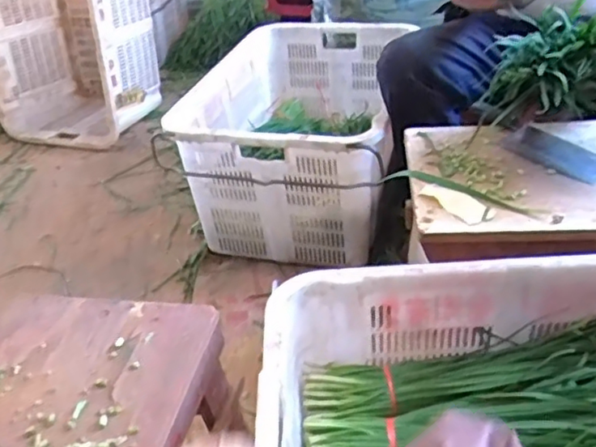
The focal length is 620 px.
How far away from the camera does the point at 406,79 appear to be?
1.130 meters

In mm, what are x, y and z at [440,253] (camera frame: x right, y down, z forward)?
(205, 43, 898)

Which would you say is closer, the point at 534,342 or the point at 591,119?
the point at 534,342

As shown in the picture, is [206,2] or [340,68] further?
[206,2]

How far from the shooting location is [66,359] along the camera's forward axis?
772 mm

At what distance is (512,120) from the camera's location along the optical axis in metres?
1.087

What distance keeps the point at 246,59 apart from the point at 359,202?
0.603 meters

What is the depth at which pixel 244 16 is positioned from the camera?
238.0cm

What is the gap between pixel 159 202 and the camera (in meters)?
1.730

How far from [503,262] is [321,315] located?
0.843ft

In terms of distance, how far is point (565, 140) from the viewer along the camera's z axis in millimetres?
1036

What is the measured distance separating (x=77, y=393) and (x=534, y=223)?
644 millimetres

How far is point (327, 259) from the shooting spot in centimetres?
138.7

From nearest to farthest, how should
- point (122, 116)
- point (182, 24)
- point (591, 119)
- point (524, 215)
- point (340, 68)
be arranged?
point (524, 215)
point (591, 119)
point (340, 68)
point (122, 116)
point (182, 24)

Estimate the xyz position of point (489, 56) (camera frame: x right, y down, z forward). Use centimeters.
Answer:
(35.1, -30.7, 114.4)

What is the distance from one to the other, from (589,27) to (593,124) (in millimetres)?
234

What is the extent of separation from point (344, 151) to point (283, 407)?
0.580m

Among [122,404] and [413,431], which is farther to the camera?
[413,431]

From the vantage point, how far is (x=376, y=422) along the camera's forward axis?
2.710 ft

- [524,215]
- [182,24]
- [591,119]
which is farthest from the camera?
[182,24]

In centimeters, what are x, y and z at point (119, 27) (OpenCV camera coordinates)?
(-52.7, -57.7, 184.0)

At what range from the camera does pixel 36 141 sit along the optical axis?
2.042 meters

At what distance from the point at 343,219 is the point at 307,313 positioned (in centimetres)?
46.2
